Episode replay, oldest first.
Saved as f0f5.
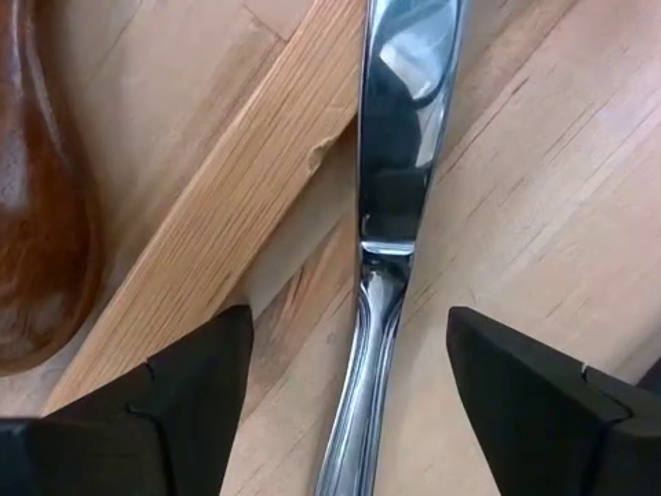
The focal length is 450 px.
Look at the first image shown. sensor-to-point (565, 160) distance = 104 mm.
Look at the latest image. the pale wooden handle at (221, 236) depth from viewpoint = 87 mm.
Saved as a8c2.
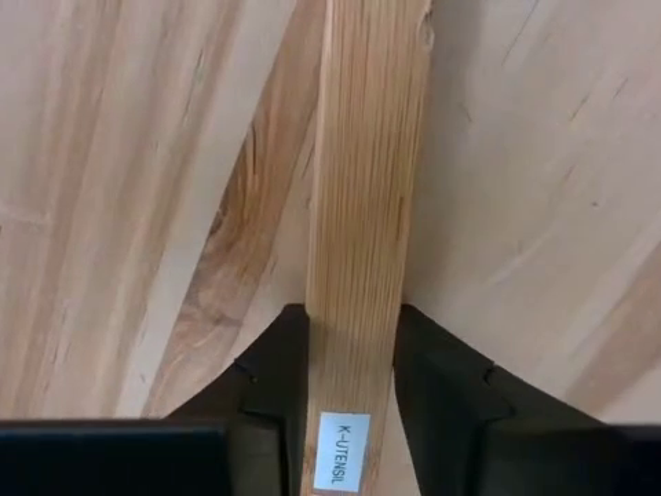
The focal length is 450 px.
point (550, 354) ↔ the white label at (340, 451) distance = 48 mm.
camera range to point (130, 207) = 77 mm.
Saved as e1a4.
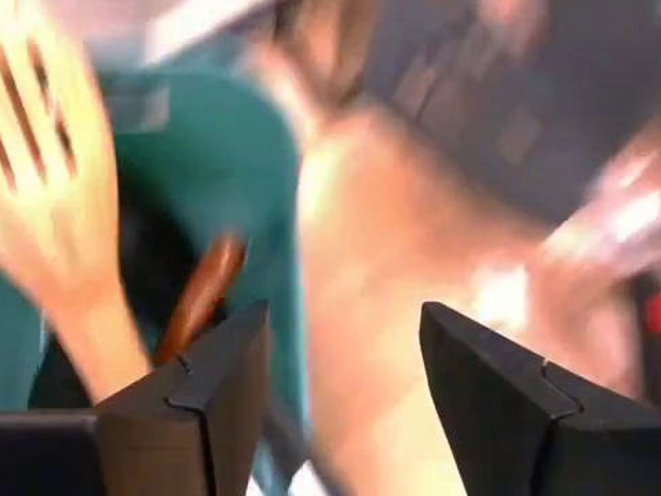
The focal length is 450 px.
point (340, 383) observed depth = 264 mm.
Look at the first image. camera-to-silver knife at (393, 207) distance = 86 mm.
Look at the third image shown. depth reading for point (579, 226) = 286 mm.
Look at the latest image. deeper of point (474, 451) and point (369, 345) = Point (369, 345).
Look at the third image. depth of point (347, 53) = 296 mm.
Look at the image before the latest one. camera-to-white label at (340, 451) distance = 96 mm.
